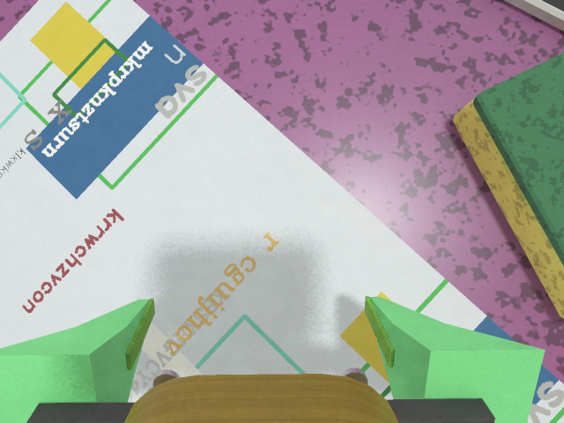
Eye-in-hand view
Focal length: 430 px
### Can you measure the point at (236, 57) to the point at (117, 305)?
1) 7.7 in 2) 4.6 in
2

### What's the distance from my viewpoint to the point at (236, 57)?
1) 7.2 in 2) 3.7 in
1

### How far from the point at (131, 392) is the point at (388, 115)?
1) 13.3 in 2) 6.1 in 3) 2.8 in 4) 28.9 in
2

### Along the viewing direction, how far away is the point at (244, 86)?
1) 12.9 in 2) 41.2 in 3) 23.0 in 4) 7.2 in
4

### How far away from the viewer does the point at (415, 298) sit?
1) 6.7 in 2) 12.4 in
1

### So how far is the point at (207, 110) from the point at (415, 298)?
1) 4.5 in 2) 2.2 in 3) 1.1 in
1

